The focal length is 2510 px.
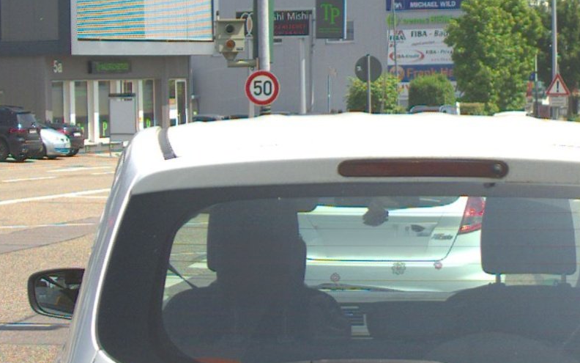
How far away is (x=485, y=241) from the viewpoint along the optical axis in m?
4.58

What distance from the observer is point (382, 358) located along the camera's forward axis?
4744 millimetres

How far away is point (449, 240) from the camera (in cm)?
453

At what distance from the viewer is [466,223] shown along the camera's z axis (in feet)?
14.9

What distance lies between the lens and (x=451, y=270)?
14.7ft
